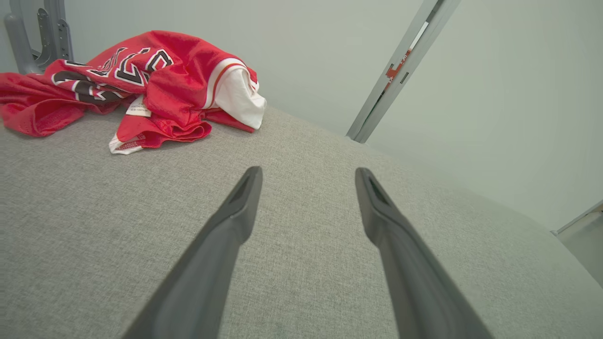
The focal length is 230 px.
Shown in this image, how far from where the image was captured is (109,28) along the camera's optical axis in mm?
682

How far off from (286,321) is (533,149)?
38.98 inches

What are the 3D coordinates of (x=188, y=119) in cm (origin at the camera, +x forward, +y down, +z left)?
(28.1, -5.0, 14.1)

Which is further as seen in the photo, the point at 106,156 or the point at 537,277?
the point at 537,277

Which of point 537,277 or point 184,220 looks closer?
point 184,220

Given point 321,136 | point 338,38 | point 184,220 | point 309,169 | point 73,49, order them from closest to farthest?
point 184,220 < point 309,169 < point 321,136 < point 338,38 < point 73,49

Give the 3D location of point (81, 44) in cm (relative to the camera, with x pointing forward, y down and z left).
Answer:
(71.7, -38.3, 73.1)

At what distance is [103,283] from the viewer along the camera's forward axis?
0.151m

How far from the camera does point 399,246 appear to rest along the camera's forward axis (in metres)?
0.068

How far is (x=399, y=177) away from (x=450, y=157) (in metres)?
0.518

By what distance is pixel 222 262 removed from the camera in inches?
2.63

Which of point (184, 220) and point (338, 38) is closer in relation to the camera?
point (184, 220)

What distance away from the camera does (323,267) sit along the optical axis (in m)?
0.218

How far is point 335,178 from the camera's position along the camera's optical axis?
330 mm

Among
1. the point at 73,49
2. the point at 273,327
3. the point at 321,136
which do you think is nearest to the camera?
the point at 273,327

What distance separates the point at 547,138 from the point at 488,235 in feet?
2.057

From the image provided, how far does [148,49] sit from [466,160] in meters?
0.934

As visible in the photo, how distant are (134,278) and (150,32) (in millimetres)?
269

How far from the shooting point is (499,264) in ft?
1.062

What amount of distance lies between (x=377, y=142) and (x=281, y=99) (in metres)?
0.360

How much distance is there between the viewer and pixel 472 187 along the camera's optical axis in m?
0.849

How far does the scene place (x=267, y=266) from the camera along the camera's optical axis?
20.0cm

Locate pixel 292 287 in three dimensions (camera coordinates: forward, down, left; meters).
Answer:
(0.195, 0.110, 0.008)
